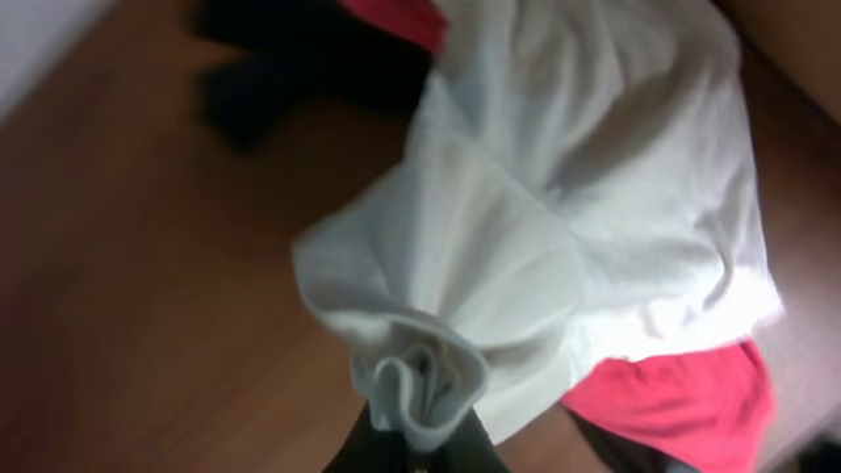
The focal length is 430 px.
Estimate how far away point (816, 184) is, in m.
0.39
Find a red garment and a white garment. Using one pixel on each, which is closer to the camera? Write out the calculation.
Red garment: at (670, 402), depth ≈ 38.1 cm
White garment: at (593, 197), depth ≈ 34.1 cm
Depths: 34.1 < 38.1
Closer to the camera: white garment
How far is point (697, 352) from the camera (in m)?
0.38
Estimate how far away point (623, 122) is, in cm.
36.2
